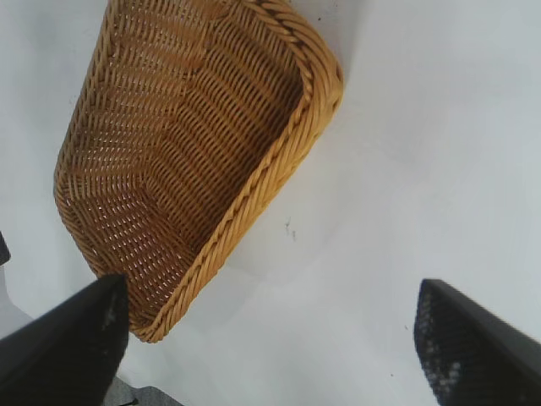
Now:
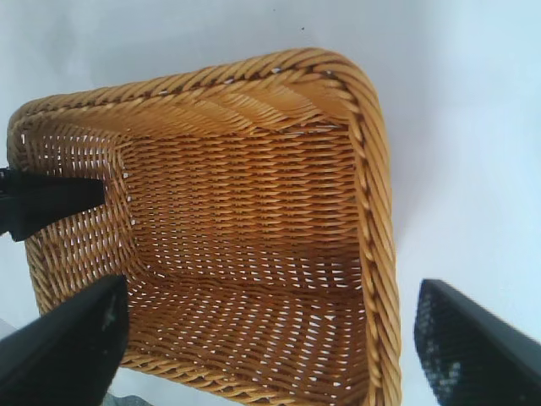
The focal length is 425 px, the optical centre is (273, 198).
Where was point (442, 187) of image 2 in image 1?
[494, 190]
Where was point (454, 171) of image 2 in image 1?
[508, 174]
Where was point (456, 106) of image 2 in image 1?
[515, 108]
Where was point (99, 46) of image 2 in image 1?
hidden
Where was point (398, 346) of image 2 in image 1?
hidden
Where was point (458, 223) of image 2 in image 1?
[508, 228]
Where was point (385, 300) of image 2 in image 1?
hidden
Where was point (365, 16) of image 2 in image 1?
[427, 12]
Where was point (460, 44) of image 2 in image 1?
out of view
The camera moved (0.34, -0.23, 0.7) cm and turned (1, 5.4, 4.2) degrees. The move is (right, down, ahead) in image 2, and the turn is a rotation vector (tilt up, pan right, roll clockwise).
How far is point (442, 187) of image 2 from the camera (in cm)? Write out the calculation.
Same point in image 1: (494, 190)
Lens distortion: small
With the camera's turn undone = (494, 190) rotated by (-1, -5.4, -4.2) degrees = (444, 184)
Disparity in y = 184 - 187 = -3 px, too small to triangulate
Depth ≈ 25.9 cm
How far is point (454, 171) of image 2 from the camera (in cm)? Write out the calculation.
Same point in image 1: (508, 174)
Lens distortion: small
With the camera's turn undone = (508, 174) rotated by (-1, -5.4, -4.2) degrees = (456, 167)
Disparity in y = 167 - 171 = -4 px, too small to triangulate
Depth ≈ 25.5 cm
